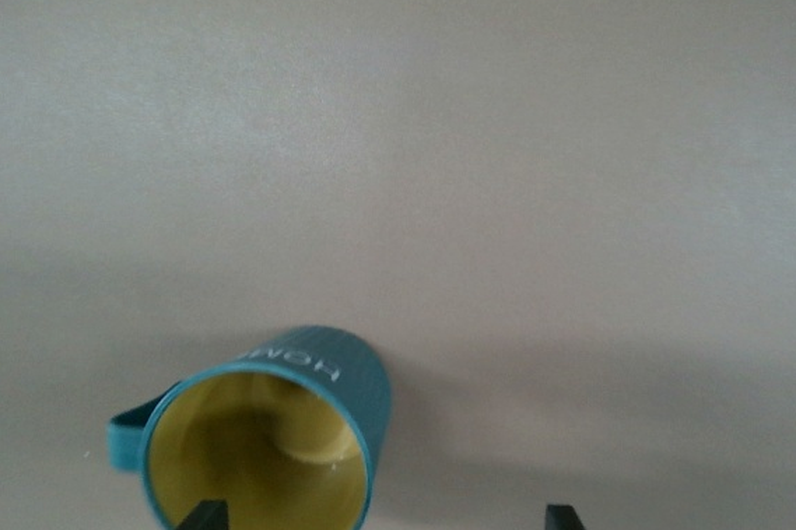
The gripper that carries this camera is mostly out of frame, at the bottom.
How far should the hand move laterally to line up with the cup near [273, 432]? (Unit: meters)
0.070 m left, approximately.

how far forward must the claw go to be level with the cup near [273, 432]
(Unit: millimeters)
About 124 mm.

